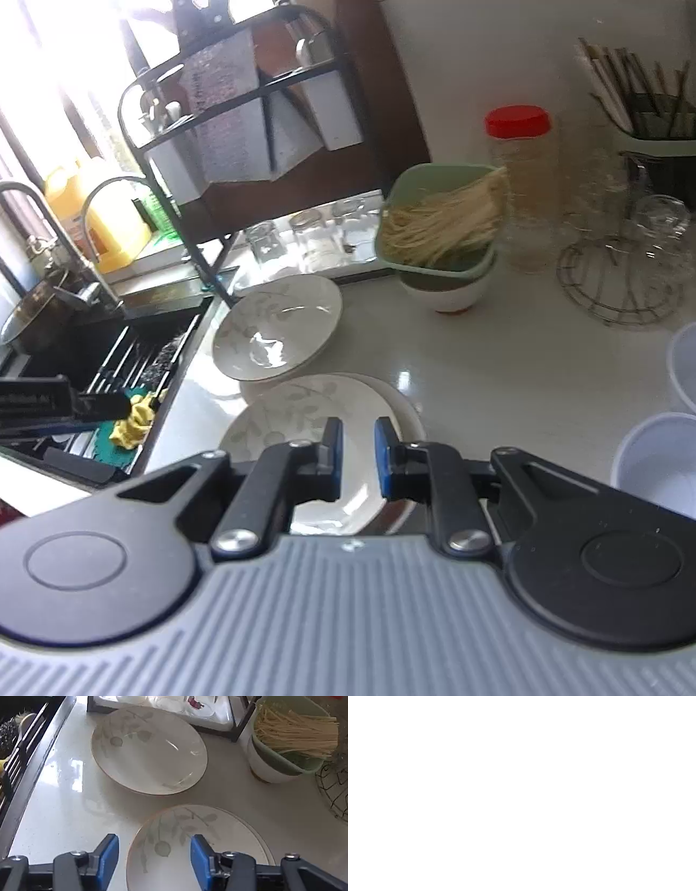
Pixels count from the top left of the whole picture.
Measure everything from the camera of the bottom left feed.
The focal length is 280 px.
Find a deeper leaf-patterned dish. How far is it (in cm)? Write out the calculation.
Location: (149, 749)
Opposite edges: (92, 731), (205, 770)
Span in the image = √((205 − 92)² + (770 − 731)²) = 120 px
Real span ≈ 18.8 cm
Distance from the camera = focal length × real span ÷ span in the image = 280 × 18.8 ÷ 120 = 43.9 cm
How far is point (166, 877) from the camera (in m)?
0.344
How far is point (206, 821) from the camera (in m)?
0.380
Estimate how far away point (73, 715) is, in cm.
49.3
